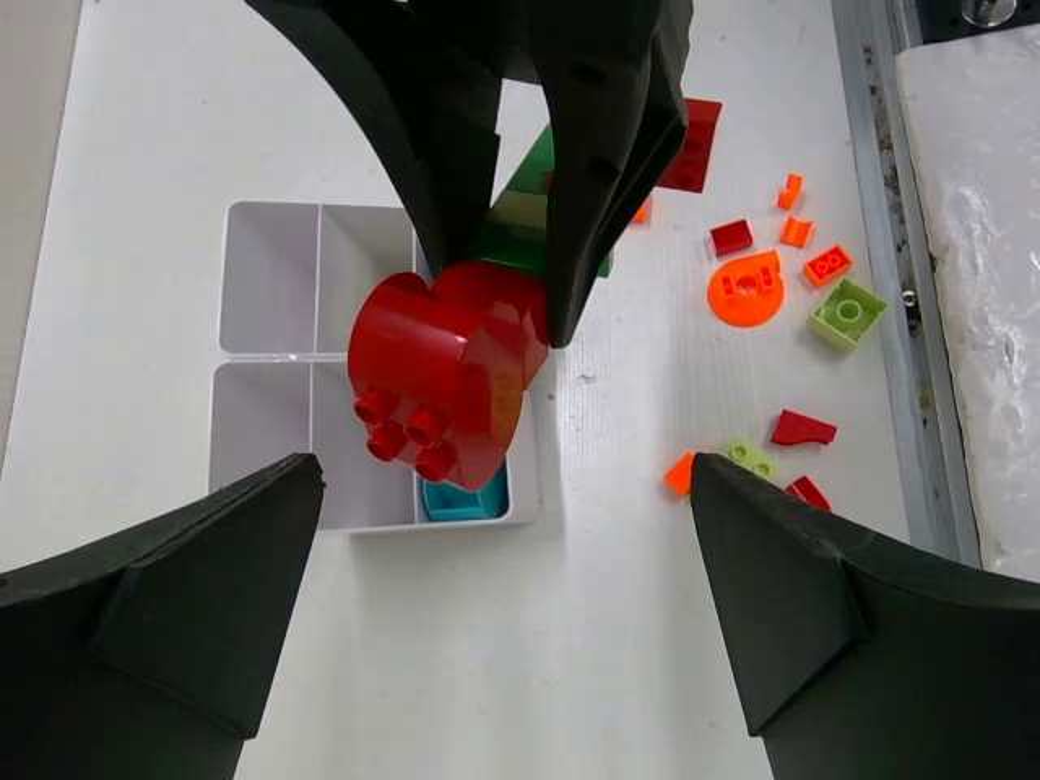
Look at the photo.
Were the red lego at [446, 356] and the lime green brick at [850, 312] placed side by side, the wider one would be the red lego.
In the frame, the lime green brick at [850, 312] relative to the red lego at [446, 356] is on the right.
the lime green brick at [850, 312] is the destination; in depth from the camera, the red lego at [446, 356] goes farther
